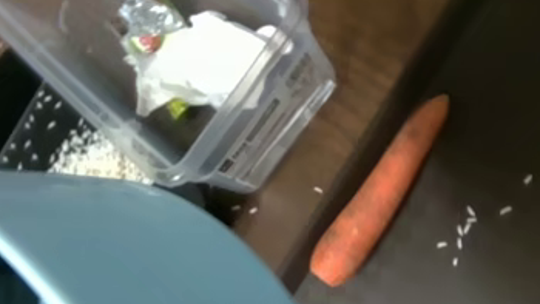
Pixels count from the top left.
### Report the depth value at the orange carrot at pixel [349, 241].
30.2 centimetres

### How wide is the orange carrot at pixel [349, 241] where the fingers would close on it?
2.4 centimetres

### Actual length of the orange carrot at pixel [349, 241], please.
13.5 centimetres

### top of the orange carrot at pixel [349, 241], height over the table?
2.8 centimetres

